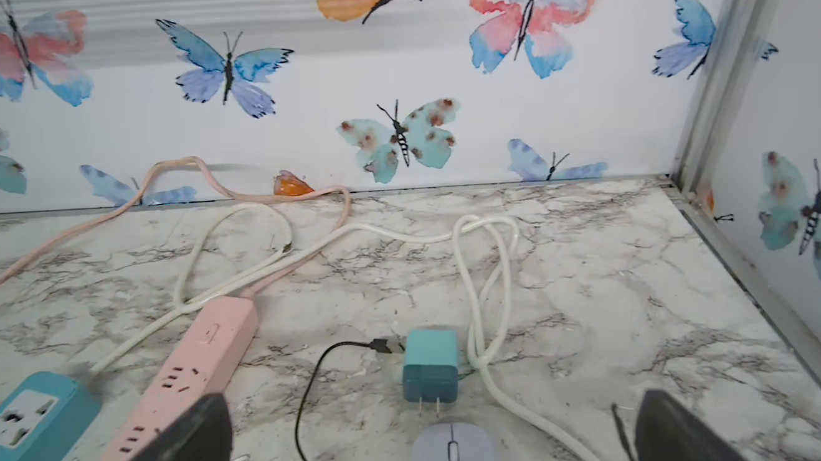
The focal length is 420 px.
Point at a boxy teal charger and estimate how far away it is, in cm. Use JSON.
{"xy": [429, 365], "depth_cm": 31.3}
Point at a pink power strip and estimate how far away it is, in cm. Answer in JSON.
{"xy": [197, 371], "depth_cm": 31.5}
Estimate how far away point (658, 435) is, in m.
0.08
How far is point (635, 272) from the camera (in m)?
0.41
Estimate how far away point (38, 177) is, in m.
0.54
